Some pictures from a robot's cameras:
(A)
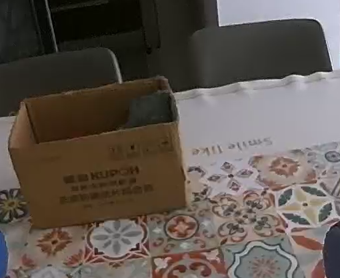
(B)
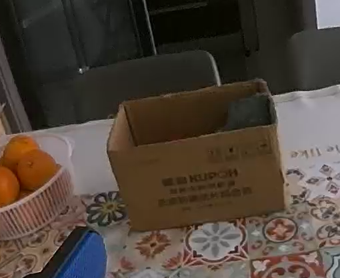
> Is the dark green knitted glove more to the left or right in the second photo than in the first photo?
right
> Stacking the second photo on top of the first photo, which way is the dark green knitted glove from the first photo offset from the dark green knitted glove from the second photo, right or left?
left
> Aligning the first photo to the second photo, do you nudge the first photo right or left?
right
